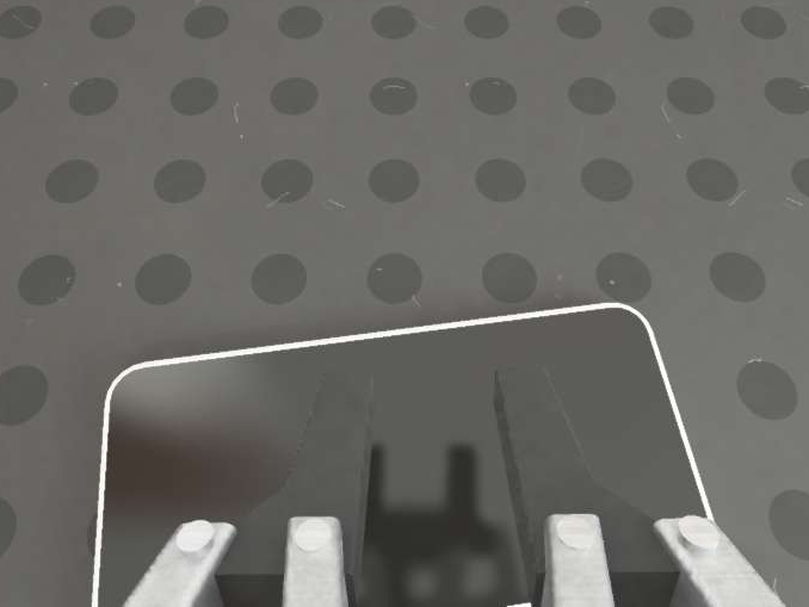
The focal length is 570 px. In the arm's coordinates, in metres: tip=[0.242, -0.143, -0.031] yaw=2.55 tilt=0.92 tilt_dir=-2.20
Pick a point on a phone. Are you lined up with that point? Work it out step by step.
Phone: at (421, 450)
Going straight down, the gripper lands at: (422, 429)
Error right in the image ≈ -0.001 m
Error up in the image ≈ -0.006 m
Image right, in the arm's axes = (cos(yaw), sin(yaw)) = (cos(2.55), sin(2.55)) = (-0.830, 0.558)
Image up, in the arm's axes = (-sin(yaw), cos(yaw)) = (-0.558, -0.830)
Move = error right × image right + error up × image up = -0.001 × (-0.830, 0.558) + (-0.006) × (-0.558, -0.830) = (0.004, 0.004) m
Target = tip + move = (0.242, -0.143) + (0.004, 0.004) = (0.246, -0.139) m
Distance to move = √(0.004² + 0.004²) = 0.006 m
Lined up (within 0.02 m)? 0.006 < 0.02, so yes
